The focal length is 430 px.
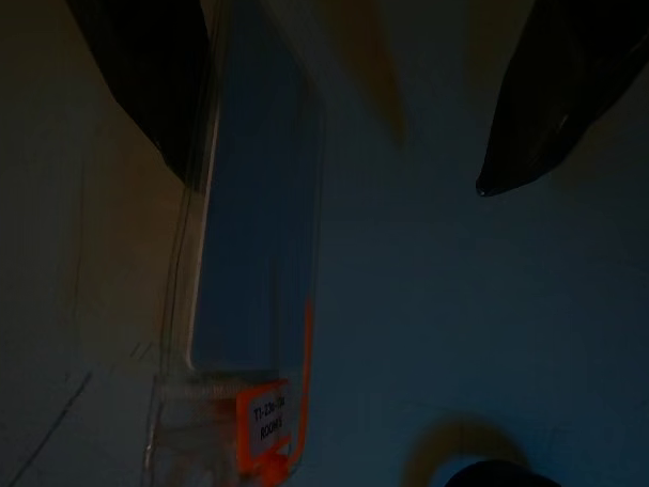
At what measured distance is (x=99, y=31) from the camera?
0.067 m

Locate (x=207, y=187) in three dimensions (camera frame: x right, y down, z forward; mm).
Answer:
(-24, -12, 88)

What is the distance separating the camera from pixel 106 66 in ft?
0.237

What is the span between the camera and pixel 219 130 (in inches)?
3.55

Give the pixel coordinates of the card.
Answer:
[251,230]

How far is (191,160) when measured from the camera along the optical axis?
0.286 feet

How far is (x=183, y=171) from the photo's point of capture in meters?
0.087

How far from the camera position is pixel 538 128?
7.7 centimetres

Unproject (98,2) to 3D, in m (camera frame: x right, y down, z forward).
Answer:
(-0.035, -0.037, 0.065)

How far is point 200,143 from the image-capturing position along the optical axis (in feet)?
0.287

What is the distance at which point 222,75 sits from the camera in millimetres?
90
